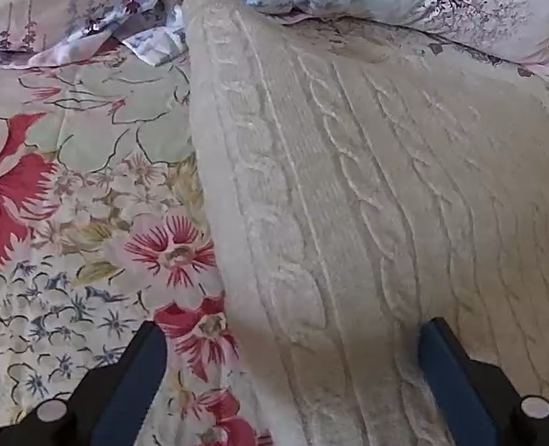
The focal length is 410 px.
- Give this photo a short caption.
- Gripper above a knit on floral fabric
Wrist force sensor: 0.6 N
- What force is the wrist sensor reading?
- 0.6 N
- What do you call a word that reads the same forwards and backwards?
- A word that reads the same both ways is called a palindrome.
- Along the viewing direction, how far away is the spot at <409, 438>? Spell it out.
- eleven centimetres
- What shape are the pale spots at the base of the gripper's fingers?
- The pale spots are round.
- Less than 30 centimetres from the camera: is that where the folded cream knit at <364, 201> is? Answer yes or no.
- yes
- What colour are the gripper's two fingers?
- The gripper's fingers are dark navy blue.
